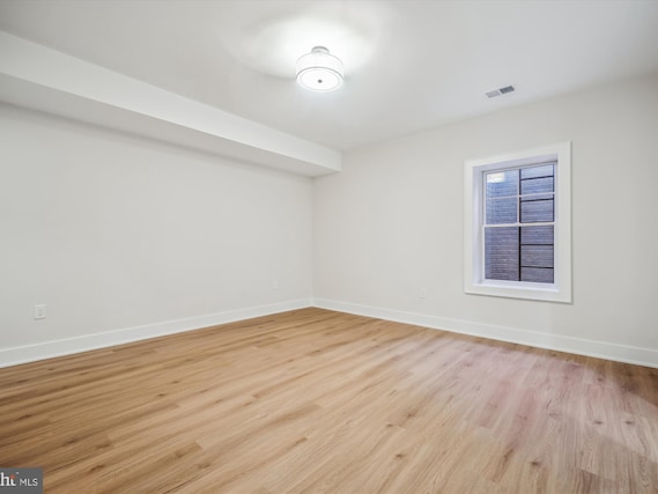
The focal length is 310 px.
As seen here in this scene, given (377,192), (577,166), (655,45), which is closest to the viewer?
(655,45)

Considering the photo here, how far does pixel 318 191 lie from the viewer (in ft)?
17.9

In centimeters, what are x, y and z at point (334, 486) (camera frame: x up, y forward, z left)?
(-103, 135, -2)

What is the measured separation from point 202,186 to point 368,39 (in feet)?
9.08

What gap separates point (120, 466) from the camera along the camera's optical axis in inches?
58.2

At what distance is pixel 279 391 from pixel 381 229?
2.90m

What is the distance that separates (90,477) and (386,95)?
137 inches

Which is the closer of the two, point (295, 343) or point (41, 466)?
point (41, 466)

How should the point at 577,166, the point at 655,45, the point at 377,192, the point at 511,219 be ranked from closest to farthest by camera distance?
the point at 655,45 < the point at 577,166 < the point at 511,219 < the point at 377,192

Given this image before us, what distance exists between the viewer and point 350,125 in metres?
3.89

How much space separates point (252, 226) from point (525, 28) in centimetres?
376

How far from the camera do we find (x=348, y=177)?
4.98 metres

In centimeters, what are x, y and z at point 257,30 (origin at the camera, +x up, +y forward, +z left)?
(153, 221, 51)

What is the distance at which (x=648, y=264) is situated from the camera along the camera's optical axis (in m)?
2.68

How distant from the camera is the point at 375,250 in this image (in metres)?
4.66

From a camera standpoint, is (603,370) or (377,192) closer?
(603,370)

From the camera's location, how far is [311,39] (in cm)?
230

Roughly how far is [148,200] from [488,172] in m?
4.06

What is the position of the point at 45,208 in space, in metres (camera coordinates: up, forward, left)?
(0.36, 2.95, 2.66)

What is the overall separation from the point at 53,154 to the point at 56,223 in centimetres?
66

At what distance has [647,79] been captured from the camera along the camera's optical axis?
2.69 m

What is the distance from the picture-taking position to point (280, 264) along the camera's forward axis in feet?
16.6

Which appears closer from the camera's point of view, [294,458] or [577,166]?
[294,458]
